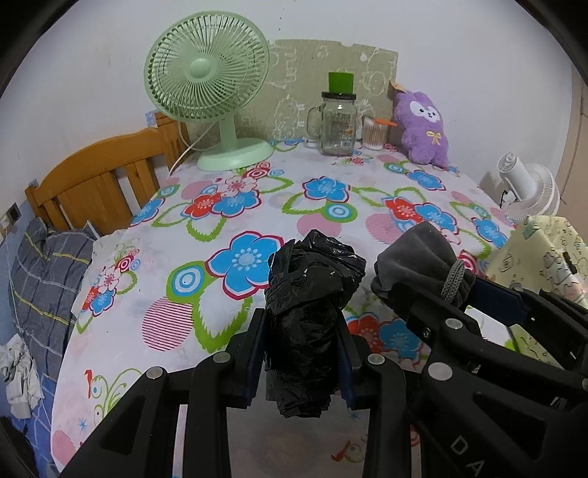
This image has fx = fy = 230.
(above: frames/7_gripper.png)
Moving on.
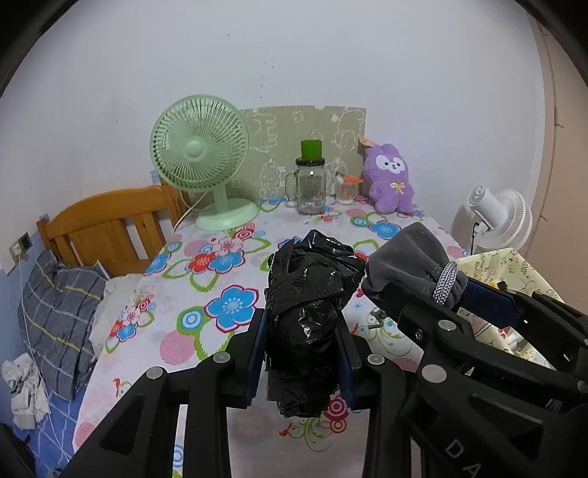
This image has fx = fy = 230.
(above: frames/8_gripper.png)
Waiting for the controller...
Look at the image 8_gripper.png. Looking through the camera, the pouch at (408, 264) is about 109 mm away.
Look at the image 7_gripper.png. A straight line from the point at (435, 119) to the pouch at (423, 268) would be 523 mm long.
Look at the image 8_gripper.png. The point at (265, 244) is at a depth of 462 mm.
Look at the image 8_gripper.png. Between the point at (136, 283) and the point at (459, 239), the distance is 1193 mm.
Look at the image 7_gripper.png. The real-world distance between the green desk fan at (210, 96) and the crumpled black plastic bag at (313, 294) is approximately 354 mm.
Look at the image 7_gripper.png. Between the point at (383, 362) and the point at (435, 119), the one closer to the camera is the point at (383, 362).
